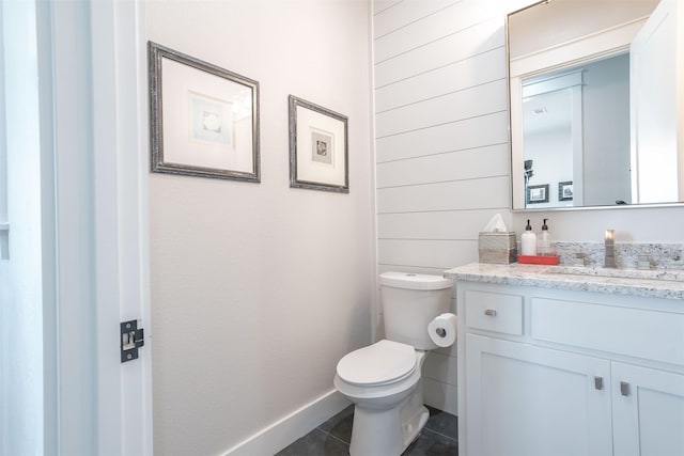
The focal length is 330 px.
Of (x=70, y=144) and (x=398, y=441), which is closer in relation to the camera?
(x=70, y=144)

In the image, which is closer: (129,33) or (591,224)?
(129,33)

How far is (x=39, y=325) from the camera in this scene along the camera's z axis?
0.51 m

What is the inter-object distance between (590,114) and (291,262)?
1.57 meters

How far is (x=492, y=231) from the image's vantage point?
1680 millimetres

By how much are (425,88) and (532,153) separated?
2.40 feet

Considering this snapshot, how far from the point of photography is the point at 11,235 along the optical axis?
2.37 ft

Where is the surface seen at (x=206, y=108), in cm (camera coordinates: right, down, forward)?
(-56, -50, 139)

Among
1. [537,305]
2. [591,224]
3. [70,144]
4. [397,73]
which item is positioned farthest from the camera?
[397,73]

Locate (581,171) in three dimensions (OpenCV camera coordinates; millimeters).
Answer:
(1106, -261, 1544)

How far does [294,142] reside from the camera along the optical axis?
5.75 feet

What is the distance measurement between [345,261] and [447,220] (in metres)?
0.65

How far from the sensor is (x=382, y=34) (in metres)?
2.21

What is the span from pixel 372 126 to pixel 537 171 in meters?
1.05

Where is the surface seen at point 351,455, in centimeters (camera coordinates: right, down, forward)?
(4, 108, 158)

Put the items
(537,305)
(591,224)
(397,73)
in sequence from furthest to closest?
(397,73)
(591,224)
(537,305)

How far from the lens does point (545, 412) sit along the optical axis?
3.96 feet

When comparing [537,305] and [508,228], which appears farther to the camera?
[508,228]

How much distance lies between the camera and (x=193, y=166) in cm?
135

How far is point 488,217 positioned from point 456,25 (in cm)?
110

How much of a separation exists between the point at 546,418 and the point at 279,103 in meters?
1.75

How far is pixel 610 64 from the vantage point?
1.47 meters

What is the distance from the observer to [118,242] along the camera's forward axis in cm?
54
